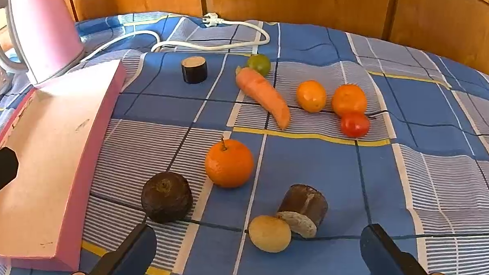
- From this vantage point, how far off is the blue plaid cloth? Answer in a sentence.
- The blue plaid cloth lies at roughly 20.5 centimeters from the camera.
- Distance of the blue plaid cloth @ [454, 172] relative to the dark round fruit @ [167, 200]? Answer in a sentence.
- The vector from the dark round fruit @ [167, 200] to the blue plaid cloth @ [454, 172] has a length of 27.4 centimeters.
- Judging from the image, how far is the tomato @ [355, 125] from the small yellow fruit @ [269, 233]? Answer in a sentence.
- From the tomato @ [355, 125] to the small yellow fruit @ [269, 233] it is 14.2 centimeters.
